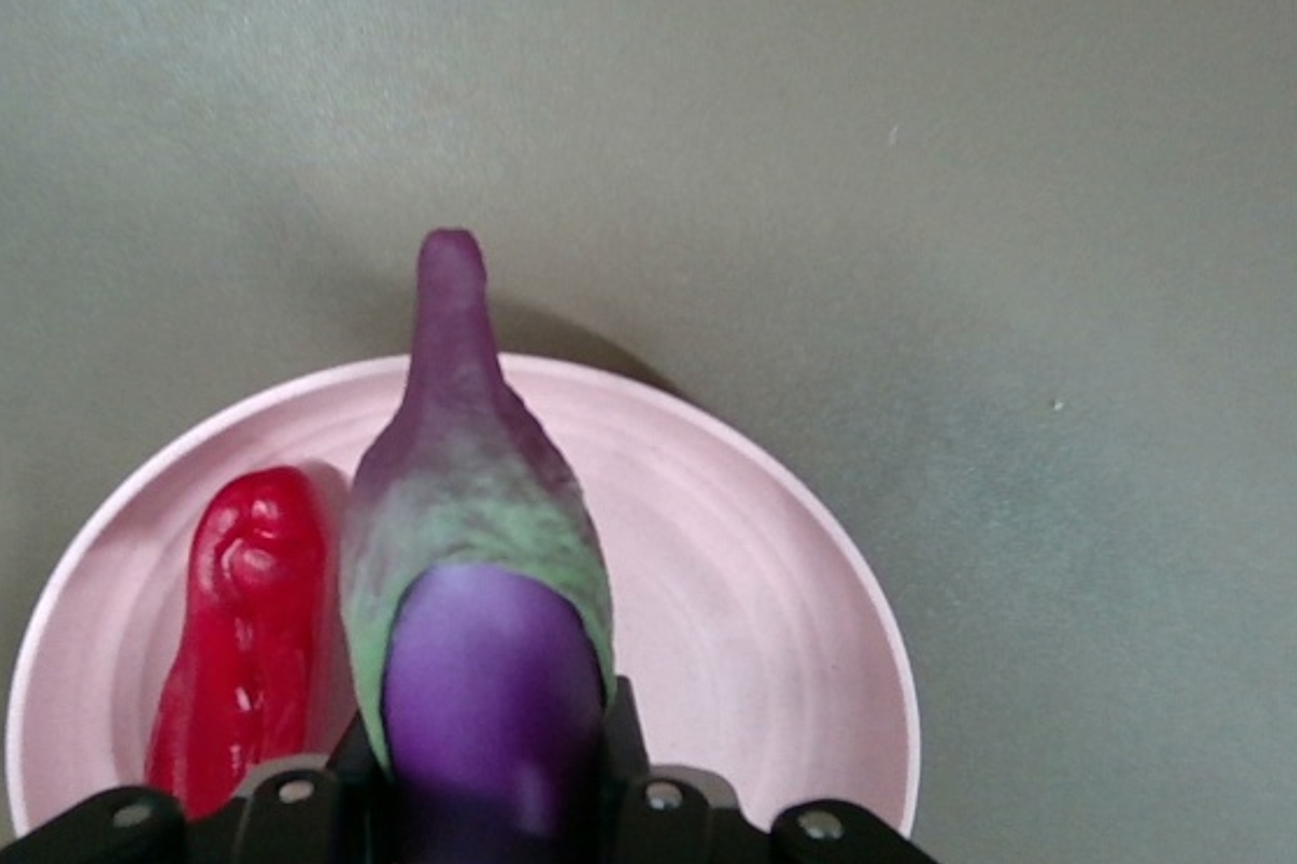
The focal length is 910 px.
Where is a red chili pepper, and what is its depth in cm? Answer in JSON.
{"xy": [234, 704], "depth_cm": 18.3}
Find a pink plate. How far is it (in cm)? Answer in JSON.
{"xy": [755, 634], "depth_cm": 21.3}
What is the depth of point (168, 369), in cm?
20.3
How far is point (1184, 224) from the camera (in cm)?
20.6
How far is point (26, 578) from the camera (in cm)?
21.3
